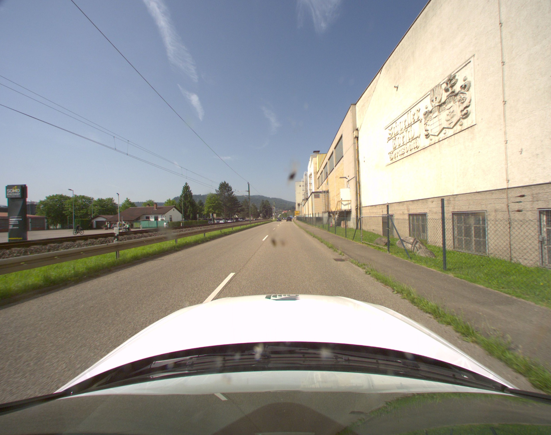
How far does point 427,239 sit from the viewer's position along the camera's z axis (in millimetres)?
10196

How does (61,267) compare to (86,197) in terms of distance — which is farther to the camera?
(86,197)

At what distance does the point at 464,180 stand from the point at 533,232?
2838 mm

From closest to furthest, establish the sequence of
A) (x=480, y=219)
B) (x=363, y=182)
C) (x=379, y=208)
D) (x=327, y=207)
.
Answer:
(x=480, y=219), (x=379, y=208), (x=363, y=182), (x=327, y=207)

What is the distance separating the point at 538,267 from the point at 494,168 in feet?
10.9

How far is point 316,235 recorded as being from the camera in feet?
54.5

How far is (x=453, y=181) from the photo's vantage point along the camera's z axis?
8641 mm

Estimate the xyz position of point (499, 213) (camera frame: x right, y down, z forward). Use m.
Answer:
(7.37, -0.09, 6.89)

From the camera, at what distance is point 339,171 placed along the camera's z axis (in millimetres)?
24016

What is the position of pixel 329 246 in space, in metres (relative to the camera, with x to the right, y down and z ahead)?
(2.49, 1.47, 10.24)

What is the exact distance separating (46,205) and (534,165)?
11039cm

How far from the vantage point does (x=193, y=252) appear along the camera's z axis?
9535 millimetres

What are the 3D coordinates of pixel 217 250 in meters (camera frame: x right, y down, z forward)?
(-2.96, 1.64, 9.93)

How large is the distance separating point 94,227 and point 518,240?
244 feet

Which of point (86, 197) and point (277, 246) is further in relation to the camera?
point (86, 197)

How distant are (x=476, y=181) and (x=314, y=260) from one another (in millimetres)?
6734

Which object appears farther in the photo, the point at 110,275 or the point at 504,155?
the point at 504,155

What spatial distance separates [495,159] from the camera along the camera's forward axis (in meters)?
7.00

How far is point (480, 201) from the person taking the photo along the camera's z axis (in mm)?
7527

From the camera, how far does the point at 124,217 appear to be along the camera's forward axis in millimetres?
52261

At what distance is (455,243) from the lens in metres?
8.69

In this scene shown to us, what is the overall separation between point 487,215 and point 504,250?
4.00ft

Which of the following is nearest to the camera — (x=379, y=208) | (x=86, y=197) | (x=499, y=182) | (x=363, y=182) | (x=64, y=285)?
(x=64, y=285)
